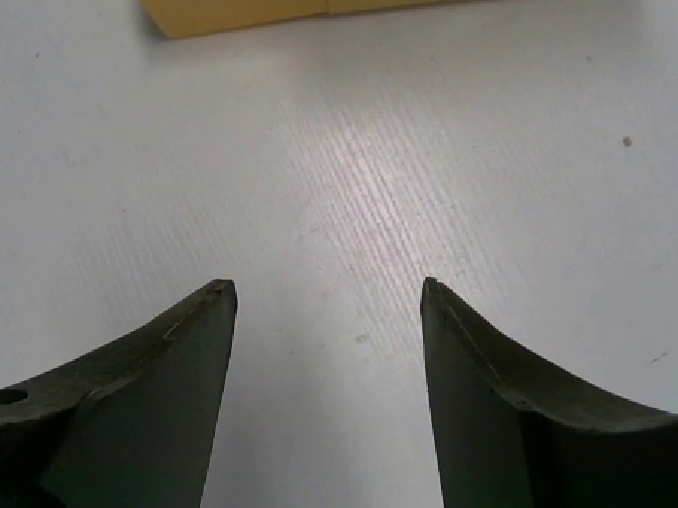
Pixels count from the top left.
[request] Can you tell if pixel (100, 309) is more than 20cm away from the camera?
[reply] Yep
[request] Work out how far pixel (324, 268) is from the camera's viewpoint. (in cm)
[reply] 33.1
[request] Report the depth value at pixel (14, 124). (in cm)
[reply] 33.3
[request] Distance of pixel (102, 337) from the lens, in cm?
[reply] 32.6
